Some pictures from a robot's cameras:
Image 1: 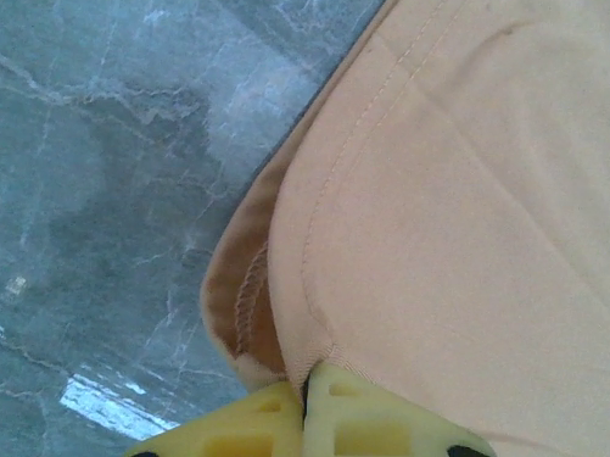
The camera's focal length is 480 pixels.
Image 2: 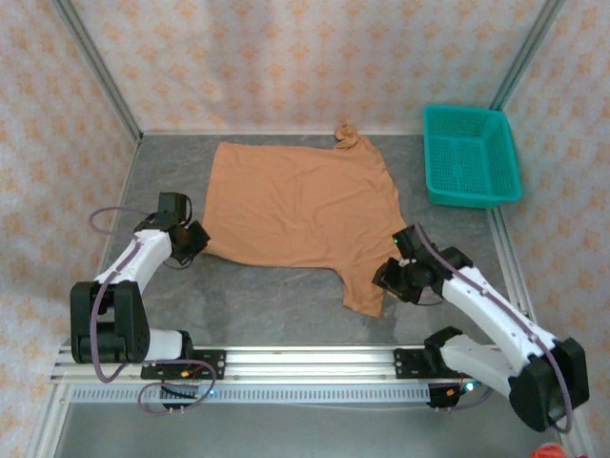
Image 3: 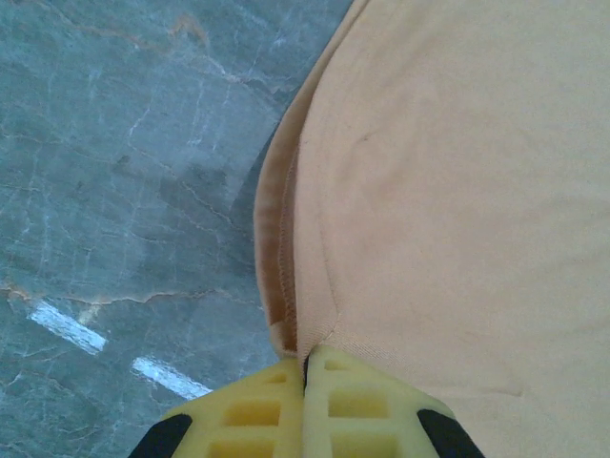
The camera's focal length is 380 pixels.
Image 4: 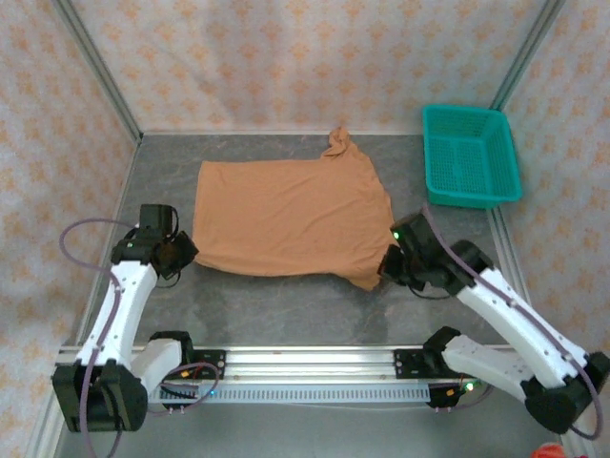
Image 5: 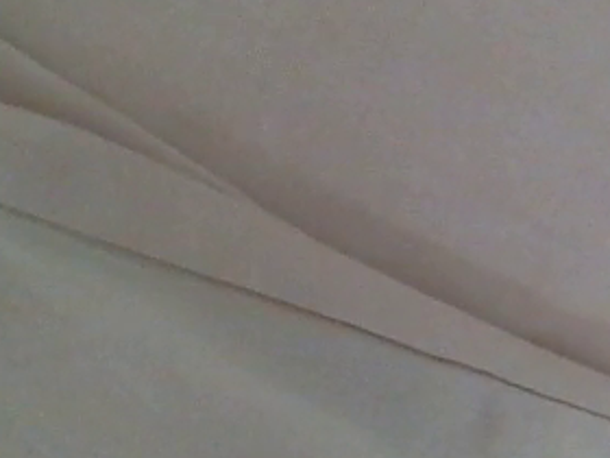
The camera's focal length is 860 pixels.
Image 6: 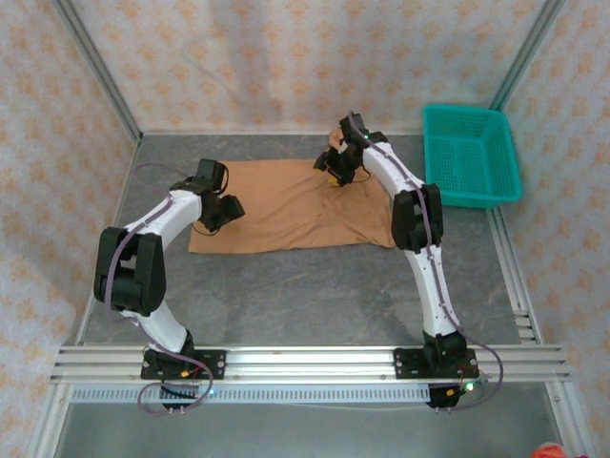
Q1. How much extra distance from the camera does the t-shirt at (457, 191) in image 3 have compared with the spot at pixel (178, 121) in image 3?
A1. 1.6 in

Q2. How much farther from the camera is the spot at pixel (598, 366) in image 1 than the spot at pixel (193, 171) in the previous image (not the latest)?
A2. 1.3 in

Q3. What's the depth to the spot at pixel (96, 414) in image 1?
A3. 5.2 in

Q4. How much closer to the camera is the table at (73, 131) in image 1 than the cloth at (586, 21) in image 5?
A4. 1.0 in

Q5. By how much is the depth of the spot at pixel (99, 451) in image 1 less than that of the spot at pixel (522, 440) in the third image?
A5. 4.8 in

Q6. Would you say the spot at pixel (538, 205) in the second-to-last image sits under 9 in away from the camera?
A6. yes

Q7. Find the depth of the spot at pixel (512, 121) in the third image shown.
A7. 9.1 in

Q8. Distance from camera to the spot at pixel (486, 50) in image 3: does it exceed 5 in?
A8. yes

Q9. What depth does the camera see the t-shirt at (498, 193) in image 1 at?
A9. 5.9 in

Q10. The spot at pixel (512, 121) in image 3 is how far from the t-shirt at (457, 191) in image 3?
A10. 2.3 in

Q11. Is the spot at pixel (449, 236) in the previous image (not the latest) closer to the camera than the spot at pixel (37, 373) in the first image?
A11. no

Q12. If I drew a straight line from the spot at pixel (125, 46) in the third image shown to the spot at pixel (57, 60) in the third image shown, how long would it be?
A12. 1.2 in

